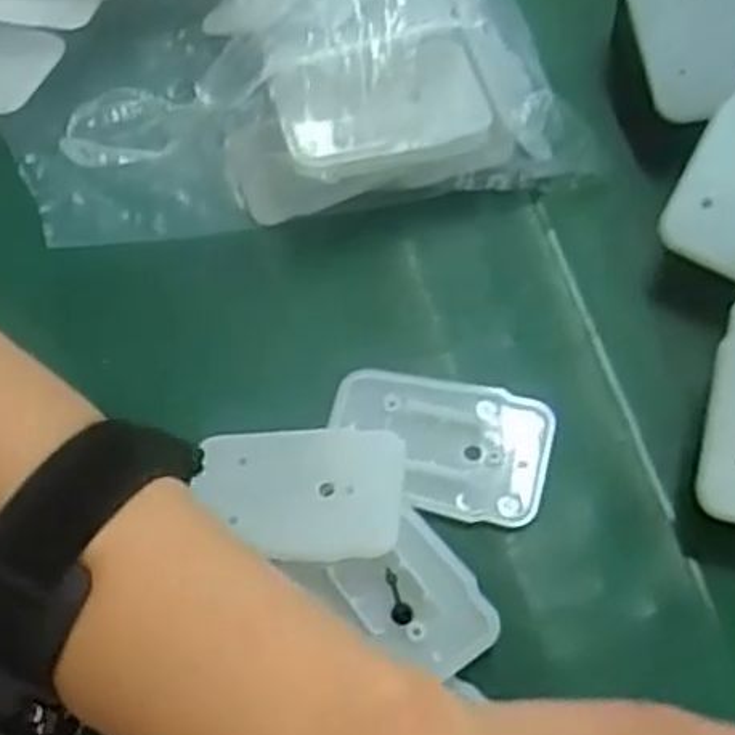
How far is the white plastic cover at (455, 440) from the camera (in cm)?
33.8
